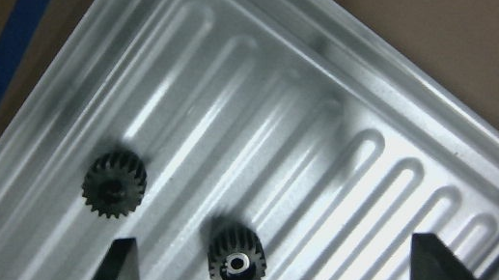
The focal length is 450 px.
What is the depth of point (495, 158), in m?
0.176
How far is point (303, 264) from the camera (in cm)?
17.9
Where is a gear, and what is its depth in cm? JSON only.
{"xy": [115, 180], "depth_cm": 15.7}
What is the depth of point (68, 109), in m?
0.162
